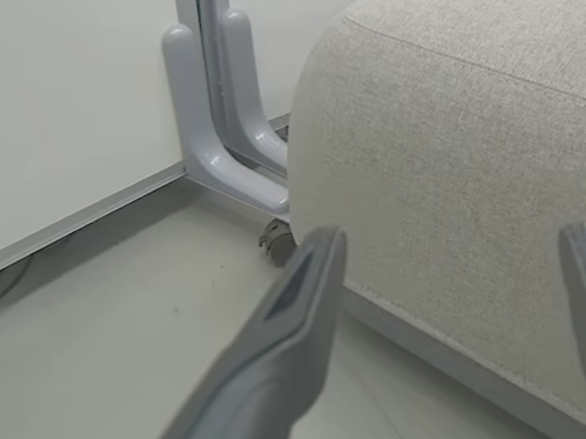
Operator: Point column 559, row 354 — depth?
Robot: 0.353 m.
Operator: hey which is further back, point column 480, row 215 or point column 228, row 329
Robot: Point column 228, row 329.
Operator: Find the distance between point column 454, row 337 and point column 29, row 384.
Robot: 0.401 m.
Operator: Estimate depth: point column 124, row 92.
Robot: 0.662 m.
Operator: How far is point column 54, row 230 beyond point column 454, row 337 as seen from the camera?
Robot: 0.241 m.
Operator: Along the viewing direction, how far away is point column 29, row 384?
Robot: 0.610 m.
